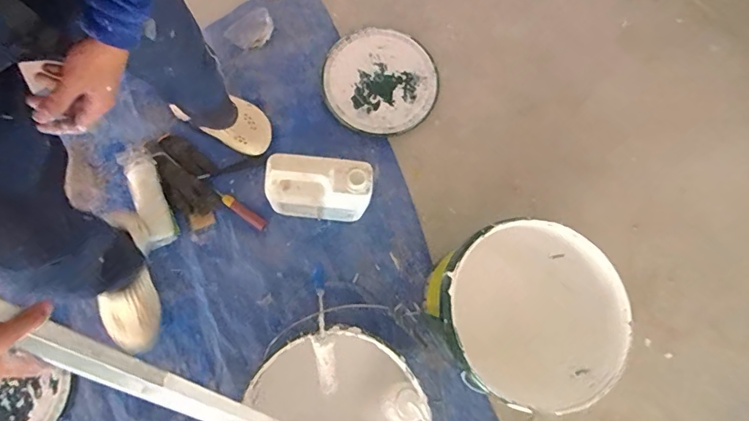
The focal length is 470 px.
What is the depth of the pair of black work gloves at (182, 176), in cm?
109.5
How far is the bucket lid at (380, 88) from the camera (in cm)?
119.8
